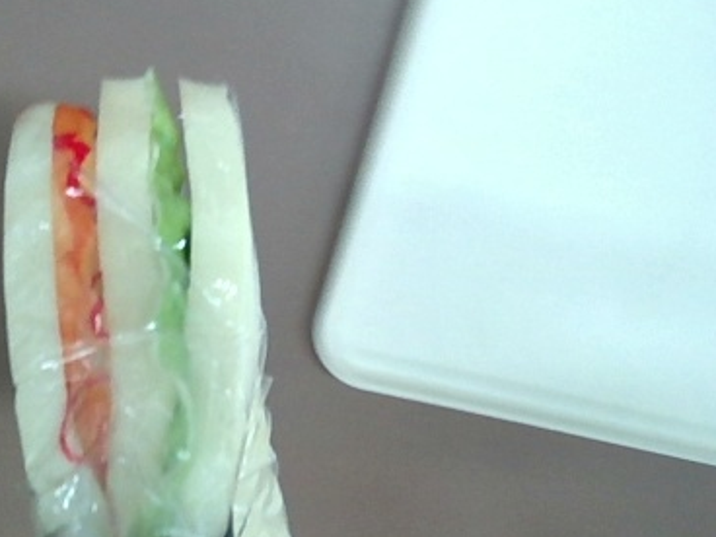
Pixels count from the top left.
sandwich pixel ... 133,341
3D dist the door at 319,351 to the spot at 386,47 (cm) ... no door in this image
